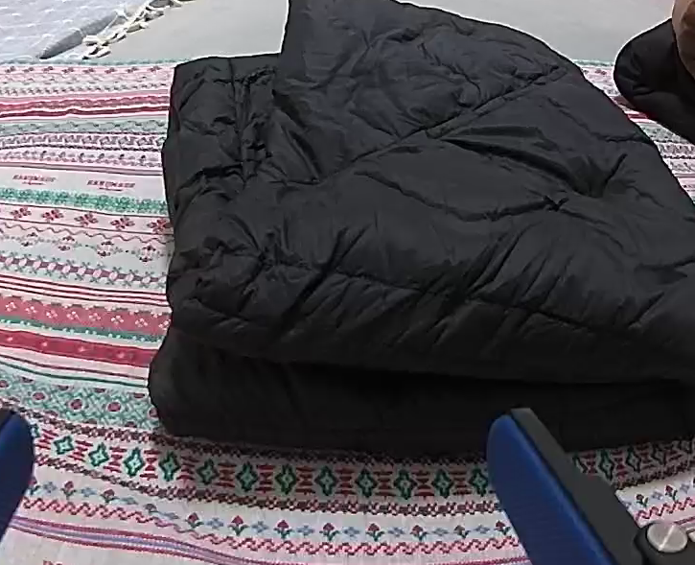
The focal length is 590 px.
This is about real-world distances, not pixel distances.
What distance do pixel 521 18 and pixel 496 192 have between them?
68.8cm

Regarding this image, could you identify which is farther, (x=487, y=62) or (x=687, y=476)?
(x=487, y=62)

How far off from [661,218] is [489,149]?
0.320ft

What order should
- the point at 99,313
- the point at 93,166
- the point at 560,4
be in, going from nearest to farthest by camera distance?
the point at 99,313 < the point at 93,166 < the point at 560,4

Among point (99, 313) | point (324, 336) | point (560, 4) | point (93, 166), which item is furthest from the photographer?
point (560, 4)

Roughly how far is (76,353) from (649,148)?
34.2cm

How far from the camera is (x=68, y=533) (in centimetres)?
20.4

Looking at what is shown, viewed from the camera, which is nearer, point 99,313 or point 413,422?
point 413,422

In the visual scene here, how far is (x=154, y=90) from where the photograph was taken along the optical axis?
0.538m

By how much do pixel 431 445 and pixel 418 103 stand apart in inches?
6.48

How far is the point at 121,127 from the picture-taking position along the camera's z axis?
0.478 meters

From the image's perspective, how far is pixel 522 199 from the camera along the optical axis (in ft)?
0.815

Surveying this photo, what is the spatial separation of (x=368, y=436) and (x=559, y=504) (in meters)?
0.155

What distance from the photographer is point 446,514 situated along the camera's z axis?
233 mm

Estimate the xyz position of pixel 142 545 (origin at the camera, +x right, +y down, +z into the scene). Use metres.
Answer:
(-0.077, 0.104, 0.204)

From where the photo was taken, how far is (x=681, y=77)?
0.516 meters

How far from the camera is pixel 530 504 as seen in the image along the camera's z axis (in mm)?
102

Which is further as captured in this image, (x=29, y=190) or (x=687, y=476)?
(x=29, y=190)

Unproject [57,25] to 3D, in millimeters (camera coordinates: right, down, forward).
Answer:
(-419, -381, 736)

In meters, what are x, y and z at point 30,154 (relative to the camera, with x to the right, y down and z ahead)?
(-0.262, -0.106, 0.434)

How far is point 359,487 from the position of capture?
24.1 centimetres

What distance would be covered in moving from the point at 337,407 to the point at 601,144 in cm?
19.6

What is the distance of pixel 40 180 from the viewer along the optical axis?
410 millimetres
